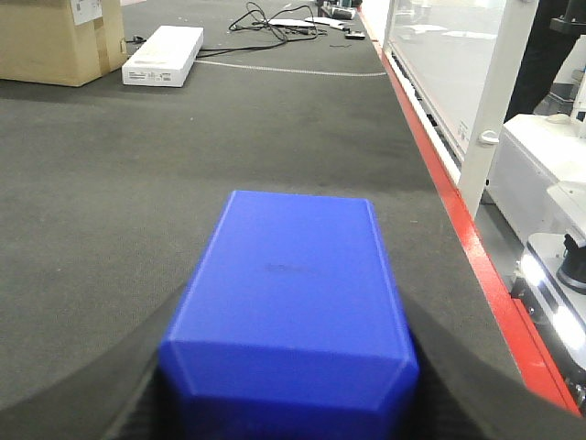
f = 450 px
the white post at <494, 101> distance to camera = 65 centimeters.
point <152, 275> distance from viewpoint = 50 centimeters.
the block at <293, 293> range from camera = 9 centimeters.
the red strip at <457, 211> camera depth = 66 centimeters.
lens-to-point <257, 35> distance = 180 centimeters.
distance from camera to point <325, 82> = 125 centimeters.
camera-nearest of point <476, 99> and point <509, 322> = Point <509, 322>.
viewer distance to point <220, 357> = 8 centimeters.
